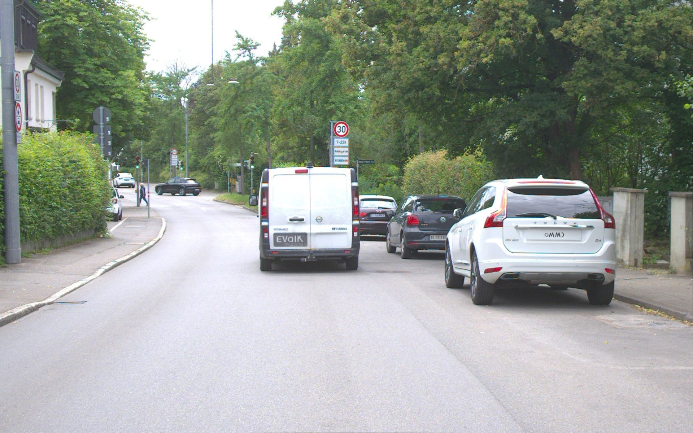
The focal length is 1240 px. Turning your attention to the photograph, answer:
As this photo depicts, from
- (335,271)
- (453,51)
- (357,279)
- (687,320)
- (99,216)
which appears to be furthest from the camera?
(99,216)

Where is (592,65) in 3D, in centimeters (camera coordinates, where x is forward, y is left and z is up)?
(2585, -518, 305)

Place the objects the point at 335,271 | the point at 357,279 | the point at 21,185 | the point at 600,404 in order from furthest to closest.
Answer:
the point at 21,185
the point at 335,271
the point at 357,279
the point at 600,404

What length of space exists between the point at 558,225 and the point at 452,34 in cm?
1180

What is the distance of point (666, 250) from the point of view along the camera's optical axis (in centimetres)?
2417

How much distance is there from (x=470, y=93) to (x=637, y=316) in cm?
1497

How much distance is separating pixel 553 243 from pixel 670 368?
16.9 feet

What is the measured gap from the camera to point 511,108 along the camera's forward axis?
28.1 metres

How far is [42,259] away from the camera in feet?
83.6

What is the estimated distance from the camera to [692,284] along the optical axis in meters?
18.3

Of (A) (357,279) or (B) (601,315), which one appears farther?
(A) (357,279)

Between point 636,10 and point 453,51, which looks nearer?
point 636,10

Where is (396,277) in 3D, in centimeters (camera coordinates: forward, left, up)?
(2118, -89, -111)

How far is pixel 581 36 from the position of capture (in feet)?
81.0

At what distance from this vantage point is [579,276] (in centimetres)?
1563

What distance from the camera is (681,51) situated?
25.4 meters

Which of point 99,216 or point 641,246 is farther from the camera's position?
point 99,216

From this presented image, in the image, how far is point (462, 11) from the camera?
2794cm

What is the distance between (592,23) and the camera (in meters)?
24.7

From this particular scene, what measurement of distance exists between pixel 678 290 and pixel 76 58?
150ft

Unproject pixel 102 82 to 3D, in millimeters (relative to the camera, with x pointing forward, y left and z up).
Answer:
(59536, 11638, 6182)

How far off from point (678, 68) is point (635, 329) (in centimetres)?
1393

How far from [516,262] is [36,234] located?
1405cm
